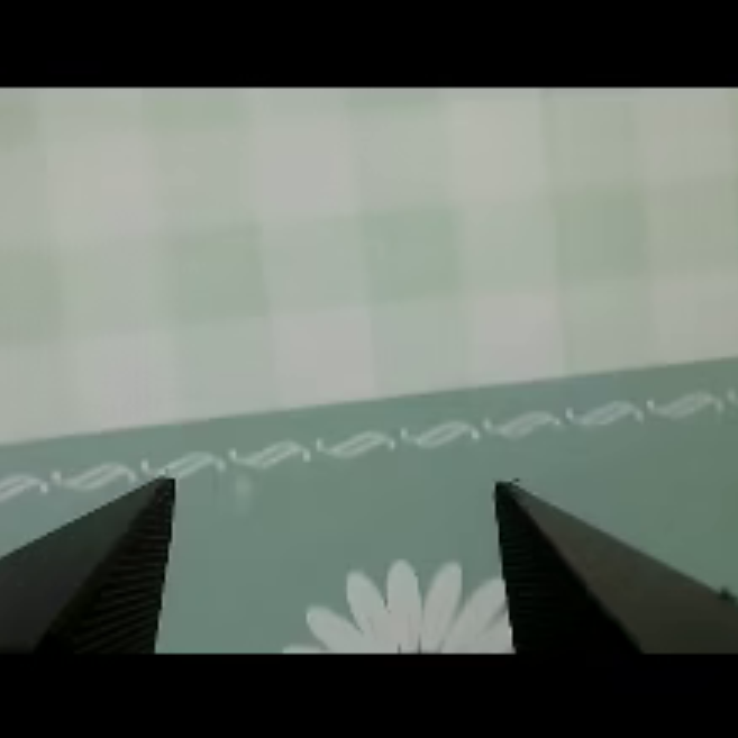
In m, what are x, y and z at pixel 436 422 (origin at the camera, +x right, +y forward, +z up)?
(0.028, 0.333, -0.022)

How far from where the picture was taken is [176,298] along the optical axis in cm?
31.7

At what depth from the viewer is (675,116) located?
1.101 feet

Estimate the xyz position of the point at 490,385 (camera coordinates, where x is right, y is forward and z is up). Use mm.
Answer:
(50, 334, -7)

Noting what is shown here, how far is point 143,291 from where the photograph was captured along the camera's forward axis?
1.036ft

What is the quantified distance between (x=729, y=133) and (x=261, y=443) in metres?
0.23

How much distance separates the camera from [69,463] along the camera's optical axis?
0.32 meters

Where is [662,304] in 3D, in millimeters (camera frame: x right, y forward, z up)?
(122, 340, 27)

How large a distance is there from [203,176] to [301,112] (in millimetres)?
46

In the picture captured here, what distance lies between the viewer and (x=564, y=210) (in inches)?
13.10

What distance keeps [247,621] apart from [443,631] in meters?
0.08

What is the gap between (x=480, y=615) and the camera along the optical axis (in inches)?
13.35

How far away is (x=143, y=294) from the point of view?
31.6 centimetres

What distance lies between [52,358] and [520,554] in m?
0.25

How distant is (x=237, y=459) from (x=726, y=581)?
0.704 feet

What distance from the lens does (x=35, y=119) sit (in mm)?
308

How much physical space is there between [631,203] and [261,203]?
0.495ft

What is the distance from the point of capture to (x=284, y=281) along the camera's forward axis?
0.32 m
